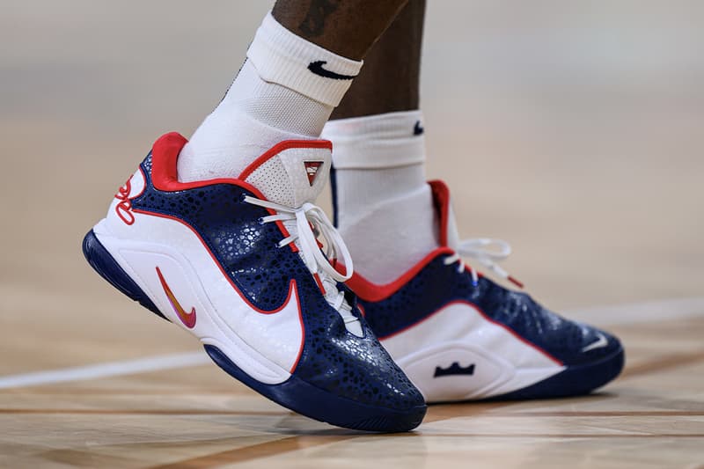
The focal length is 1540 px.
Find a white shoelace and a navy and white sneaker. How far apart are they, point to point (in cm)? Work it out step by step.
White shoelace: at (311, 250), depth ≈ 131.9 cm
Navy and white sneaker: at (254, 281), depth ≈ 130.6 cm
Difference in the image plane ≈ 5.4 cm
Depth difference = 131.9 − 130.6 = 1.3 cm
Distance = √(difference in the image plane² + depth difference²) = √(5.4² + 1.3²) = 5.6 cm
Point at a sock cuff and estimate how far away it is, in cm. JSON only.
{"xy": [300, 63], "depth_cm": 130.6}
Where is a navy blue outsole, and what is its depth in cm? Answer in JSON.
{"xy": [275, 393], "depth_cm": 127.7}
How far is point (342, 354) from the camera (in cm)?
127.9
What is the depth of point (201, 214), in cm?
131.7
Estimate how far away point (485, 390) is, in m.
1.526
